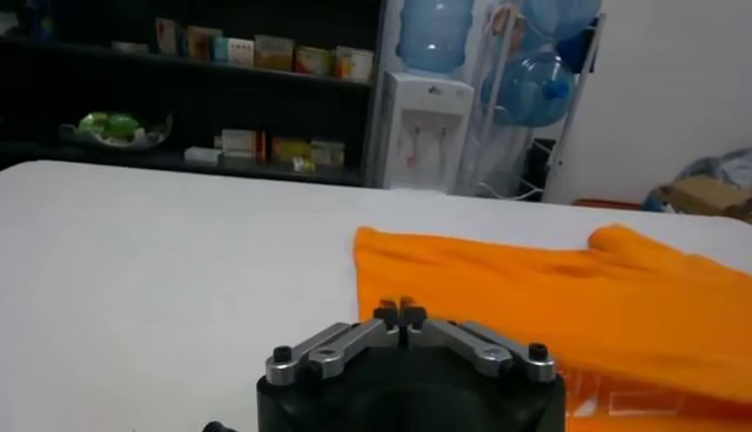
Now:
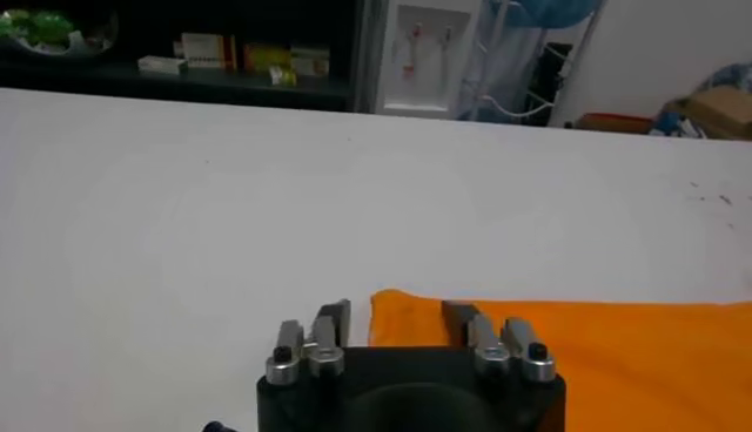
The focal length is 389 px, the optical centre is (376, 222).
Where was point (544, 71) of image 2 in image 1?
[533, 161]
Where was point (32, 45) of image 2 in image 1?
[104, 138]
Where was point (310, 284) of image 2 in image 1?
[318, 285]
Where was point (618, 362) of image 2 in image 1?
[515, 335]
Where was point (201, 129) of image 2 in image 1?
[247, 195]
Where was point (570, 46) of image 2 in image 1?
[554, 141]
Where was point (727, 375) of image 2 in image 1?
[590, 346]
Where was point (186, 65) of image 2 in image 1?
[223, 155]
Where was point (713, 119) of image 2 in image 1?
[693, 204]
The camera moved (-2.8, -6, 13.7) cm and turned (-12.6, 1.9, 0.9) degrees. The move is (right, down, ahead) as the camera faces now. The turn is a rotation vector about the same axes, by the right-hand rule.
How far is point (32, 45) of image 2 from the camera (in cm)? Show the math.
Same point in image 1: (104, 138)
Lens distortion: small
Without the rotation = (104, 138) rotated by (12.6, -1.9, -0.9) degrees = (60, 44)
Disparity in x = 60 - 32 = 28 px
Pixels from centre = 60 - 376 = -316 px
Depth = (focal length × move right - pixels from centre × move ahead) / disparity = (389 × (-2.8) - (-316) × 13.7) / 28 = (-1089.2 - (-4329.2)) / 28 = 3240 / 28 = 115.7 cm
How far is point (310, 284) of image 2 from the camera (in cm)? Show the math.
Same point in image 1: (318, 285)
Lens distortion: small
Without the rotation = (318, 285) rotated by (12.6, -1.9, -0.9) degrees = (306, 200)
Disparity in y = 200 - 284 = -84 px
Pixels from centre = 200 - 222 = -22 px
Depth = (focal length × move down - pixels from centre × move ahead) / disparity = (389 × (-6) - (-22) × 13.7) / (-84) = (-2334 - (-301.4)) / (-84) = -2032.6 / (-84) = 24.2 cm
